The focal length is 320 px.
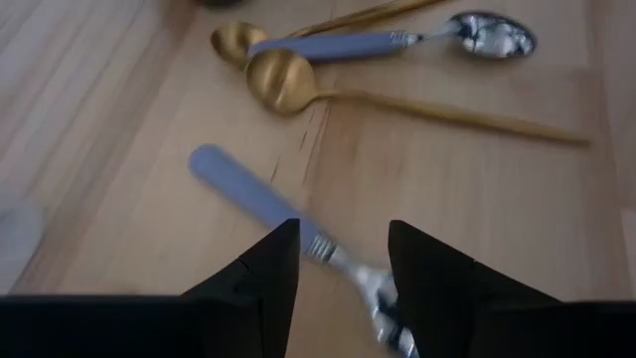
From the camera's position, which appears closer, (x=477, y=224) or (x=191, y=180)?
(x=477, y=224)

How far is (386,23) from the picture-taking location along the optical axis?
0.196m

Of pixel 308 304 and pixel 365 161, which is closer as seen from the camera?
pixel 308 304

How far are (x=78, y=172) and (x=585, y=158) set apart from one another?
0.852 ft

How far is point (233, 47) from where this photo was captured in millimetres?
185

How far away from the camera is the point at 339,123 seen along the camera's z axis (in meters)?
0.171

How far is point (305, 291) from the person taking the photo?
0.453 ft

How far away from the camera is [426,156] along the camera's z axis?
6.20 inches

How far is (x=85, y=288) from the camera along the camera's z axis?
14.9 cm

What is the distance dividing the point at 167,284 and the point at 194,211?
0.117 ft

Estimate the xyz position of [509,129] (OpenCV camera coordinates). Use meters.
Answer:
(0.094, -0.026, 0.158)

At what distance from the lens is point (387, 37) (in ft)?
0.590

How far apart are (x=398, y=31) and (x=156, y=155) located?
6.21 inches

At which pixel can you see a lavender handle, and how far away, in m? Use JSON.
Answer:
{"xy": [249, 194], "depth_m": 0.153}

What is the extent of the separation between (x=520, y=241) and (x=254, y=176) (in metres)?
0.124

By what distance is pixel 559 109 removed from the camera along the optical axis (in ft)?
0.524

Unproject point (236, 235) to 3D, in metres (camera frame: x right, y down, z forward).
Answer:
(-0.040, 0.025, 0.152)

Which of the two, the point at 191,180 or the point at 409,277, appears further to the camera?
the point at 191,180
